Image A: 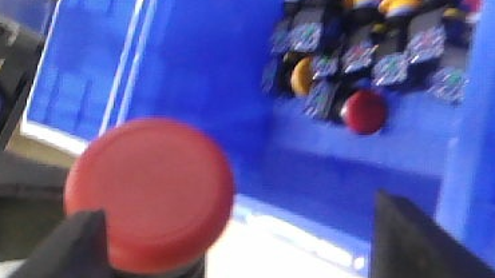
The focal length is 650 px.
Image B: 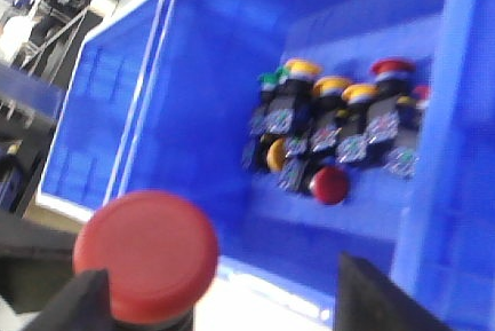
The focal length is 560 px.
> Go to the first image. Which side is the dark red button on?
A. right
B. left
B
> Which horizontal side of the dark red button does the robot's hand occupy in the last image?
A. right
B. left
A
